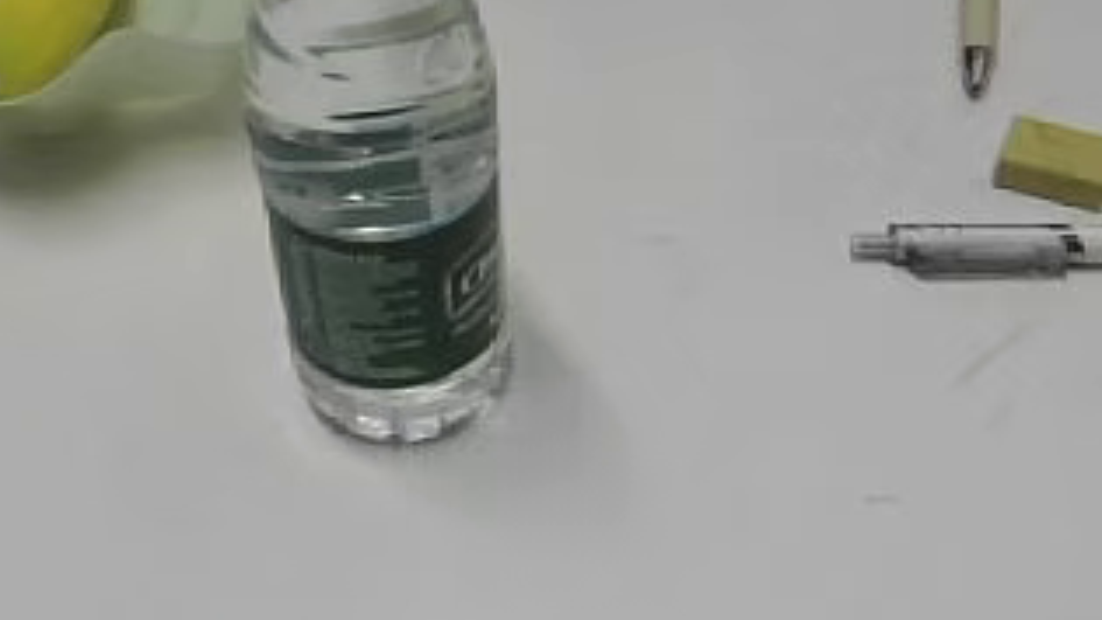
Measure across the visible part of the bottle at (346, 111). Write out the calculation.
Physical size ≈ 5.5 cm
Endpoints: (249, 117), (493, 102)
Size in the image = √((493 - 249)² + (117 - 102)²) = 244 px
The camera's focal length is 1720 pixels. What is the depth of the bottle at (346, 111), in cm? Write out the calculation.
Depth = focal length · physical size / size in the image = 1720 · 5.5 / 244 = 38.8 cm
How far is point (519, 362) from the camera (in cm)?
47.1
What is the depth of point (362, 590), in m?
0.423
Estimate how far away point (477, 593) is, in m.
0.421
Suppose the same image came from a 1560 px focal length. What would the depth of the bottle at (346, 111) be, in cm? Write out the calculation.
Depth = focal length · physical size / size in the image = 1560 · 5.5 / 244 = 35.2 cm
